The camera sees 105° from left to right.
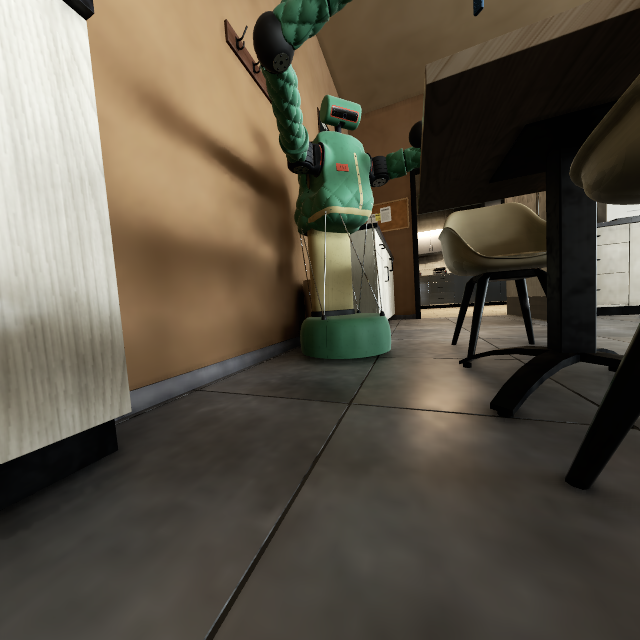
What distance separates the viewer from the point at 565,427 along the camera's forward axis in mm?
511

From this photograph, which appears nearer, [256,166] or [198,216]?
[198,216]

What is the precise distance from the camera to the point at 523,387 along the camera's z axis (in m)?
0.581

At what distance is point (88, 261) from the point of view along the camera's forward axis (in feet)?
1.466

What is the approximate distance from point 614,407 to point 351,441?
0.398m

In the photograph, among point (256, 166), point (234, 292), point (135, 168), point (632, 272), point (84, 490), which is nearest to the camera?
point (84, 490)

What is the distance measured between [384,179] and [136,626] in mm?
1699

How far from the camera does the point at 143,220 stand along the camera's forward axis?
794 millimetres

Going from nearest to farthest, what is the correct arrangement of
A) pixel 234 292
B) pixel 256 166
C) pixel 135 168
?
pixel 135 168, pixel 234 292, pixel 256 166

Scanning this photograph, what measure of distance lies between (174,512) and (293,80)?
1.138m

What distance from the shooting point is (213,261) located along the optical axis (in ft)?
3.502

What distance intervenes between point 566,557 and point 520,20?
432.8 cm

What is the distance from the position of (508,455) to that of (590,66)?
0.718 metres

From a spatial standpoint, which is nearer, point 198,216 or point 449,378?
point 449,378

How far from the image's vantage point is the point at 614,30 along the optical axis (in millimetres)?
379

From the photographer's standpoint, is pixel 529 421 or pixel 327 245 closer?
pixel 529 421

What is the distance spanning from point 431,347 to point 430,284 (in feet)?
18.570

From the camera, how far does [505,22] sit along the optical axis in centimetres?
245.9

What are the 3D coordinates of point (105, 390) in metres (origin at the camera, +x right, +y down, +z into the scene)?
(-0.411, 0.135, 0.463)

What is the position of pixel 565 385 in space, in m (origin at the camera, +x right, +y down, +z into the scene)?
(0.743, 0.198, 0.732)

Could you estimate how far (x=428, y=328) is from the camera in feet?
7.624

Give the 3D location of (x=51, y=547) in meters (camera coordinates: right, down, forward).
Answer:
(-0.350, 0.296, 0.315)

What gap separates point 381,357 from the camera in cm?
126.0
